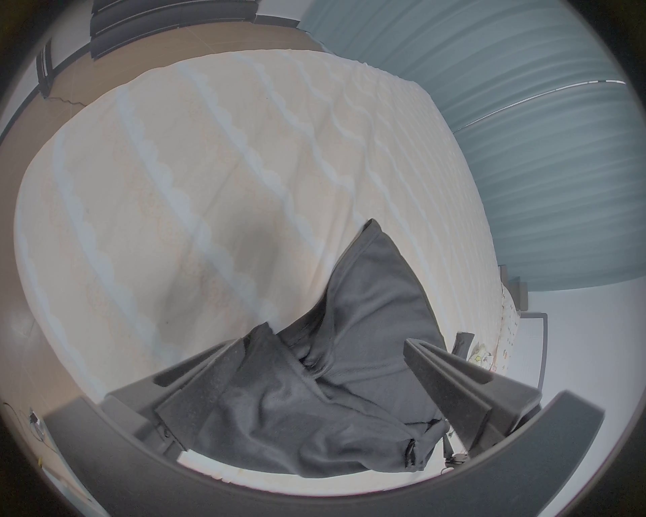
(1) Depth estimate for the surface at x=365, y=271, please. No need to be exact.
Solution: ~0.19 metres.
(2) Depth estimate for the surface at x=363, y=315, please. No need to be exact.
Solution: ~0.18 metres.
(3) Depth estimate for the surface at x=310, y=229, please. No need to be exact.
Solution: ~0.17 metres.
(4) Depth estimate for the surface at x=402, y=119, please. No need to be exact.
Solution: ~0.34 metres.
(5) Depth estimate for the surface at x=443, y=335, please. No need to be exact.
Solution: ~0.31 metres.
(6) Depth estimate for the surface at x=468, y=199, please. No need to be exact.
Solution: ~0.58 metres.
